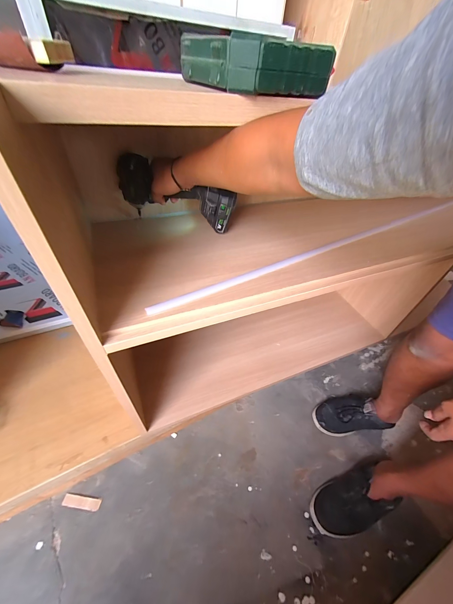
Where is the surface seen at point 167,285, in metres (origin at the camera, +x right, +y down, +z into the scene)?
(-0.108, -0.030, 0.443)

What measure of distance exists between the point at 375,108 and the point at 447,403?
461 mm

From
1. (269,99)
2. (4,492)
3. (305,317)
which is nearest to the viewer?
(269,99)

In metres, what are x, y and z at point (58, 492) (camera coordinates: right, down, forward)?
(-0.417, 0.476, 0.593)

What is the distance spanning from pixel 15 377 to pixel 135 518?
0.555 m

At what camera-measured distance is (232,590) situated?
50.0 centimetres

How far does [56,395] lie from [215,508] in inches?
21.48

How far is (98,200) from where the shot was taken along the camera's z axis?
55.3cm

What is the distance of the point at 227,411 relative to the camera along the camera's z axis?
763mm

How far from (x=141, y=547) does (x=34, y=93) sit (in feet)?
2.654

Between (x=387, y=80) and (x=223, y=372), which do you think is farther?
(x=223, y=372)

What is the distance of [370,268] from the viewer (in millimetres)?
525

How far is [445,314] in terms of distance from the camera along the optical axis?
427 mm

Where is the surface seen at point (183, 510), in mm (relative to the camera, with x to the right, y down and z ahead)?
(-107, 517, 590)

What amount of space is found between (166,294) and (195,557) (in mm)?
597

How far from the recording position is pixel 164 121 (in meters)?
0.260

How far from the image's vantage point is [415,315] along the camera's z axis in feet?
2.836

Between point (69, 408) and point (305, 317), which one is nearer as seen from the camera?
point (69, 408)

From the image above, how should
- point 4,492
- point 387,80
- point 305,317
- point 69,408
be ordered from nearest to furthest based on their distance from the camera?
point 387,80
point 4,492
point 69,408
point 305,317

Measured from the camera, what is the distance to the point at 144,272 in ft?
1.537

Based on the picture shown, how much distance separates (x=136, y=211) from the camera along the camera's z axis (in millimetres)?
603

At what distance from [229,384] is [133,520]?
392 mm

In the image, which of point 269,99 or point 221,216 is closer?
point 269,99
